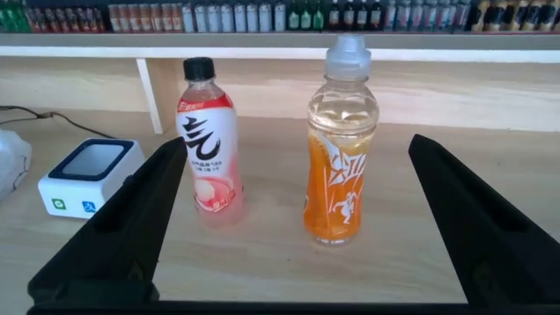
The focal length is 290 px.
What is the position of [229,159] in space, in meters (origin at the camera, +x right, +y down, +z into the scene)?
(-0.057, 0.003, 0.323)

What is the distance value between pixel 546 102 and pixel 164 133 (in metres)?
0.75

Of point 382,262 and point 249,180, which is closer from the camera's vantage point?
point 382,262

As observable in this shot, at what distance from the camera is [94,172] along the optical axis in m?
0.38

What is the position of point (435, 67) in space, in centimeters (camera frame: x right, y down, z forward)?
(29.2, -17.0, 53.7)

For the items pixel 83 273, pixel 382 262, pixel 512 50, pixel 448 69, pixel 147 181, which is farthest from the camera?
pixel 448 69

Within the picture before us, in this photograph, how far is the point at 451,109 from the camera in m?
0.58

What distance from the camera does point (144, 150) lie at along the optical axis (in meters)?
0.54

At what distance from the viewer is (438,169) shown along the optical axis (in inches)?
4.08

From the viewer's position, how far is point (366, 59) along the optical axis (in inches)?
9.41

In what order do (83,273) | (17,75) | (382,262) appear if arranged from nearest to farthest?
1. (83,273)
2. (382,262)
3. (17,75)

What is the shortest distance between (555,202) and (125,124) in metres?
0.78

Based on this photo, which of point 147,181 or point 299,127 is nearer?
point 147,181

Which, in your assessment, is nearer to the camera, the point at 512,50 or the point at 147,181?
the point at 147,181

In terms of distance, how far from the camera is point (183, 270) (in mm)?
316

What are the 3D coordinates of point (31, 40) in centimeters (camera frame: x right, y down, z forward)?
(-54.9, -25.8, 62.5)

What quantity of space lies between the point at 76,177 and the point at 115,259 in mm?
377

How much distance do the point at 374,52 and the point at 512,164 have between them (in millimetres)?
299

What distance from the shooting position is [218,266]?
12.64 inches

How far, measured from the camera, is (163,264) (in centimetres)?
32.4

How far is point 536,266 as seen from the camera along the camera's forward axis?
67 mm

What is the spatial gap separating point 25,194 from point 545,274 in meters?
0.59
